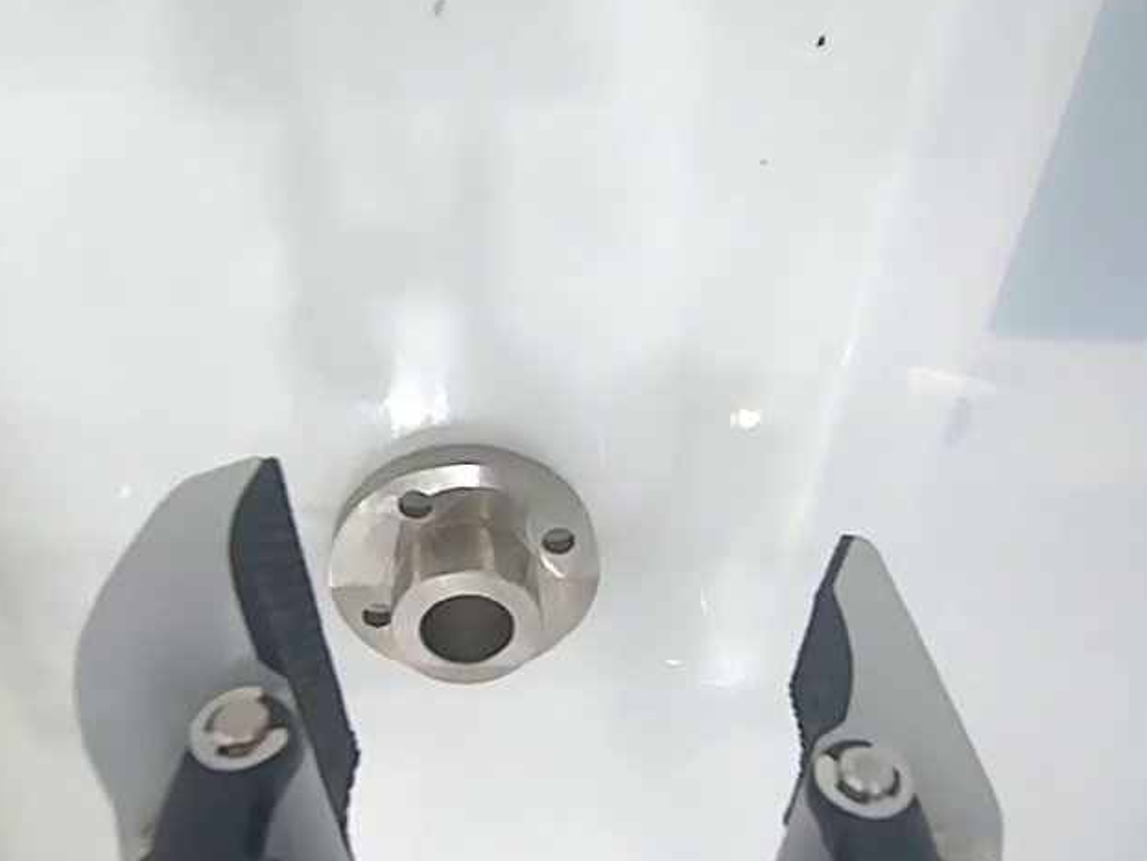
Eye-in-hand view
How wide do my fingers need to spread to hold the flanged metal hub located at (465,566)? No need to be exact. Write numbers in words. two inches
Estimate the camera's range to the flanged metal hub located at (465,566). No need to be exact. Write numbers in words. six inches
